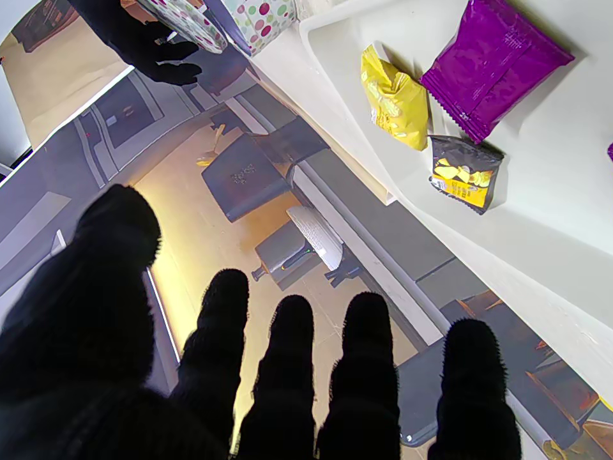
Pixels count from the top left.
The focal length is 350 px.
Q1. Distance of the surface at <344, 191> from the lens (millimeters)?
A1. roughly 634mm

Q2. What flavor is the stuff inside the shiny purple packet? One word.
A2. Can't tell

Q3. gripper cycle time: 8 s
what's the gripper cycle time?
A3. The gripper cycle time is 8 s.

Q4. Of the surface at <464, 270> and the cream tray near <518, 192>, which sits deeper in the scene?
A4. the surface at <464, 270>

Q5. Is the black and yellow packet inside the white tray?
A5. yes, it is

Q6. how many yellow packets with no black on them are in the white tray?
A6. just one

